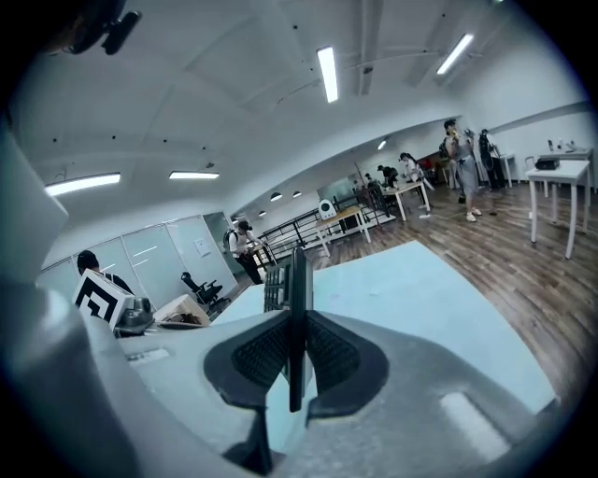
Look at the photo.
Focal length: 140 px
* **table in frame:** yes
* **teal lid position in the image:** not in this picture
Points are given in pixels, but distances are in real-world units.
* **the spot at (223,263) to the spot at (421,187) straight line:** 5.53 m
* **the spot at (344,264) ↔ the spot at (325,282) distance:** 0.17 m
